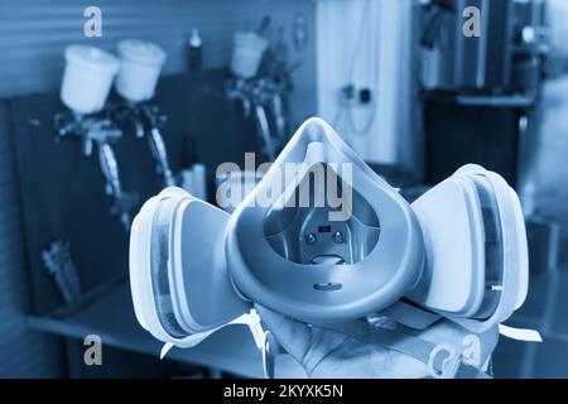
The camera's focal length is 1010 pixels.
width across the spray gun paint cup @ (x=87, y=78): 10 centimetres
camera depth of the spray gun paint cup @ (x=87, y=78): 143 centimetres
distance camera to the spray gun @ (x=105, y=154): 151 centimetres
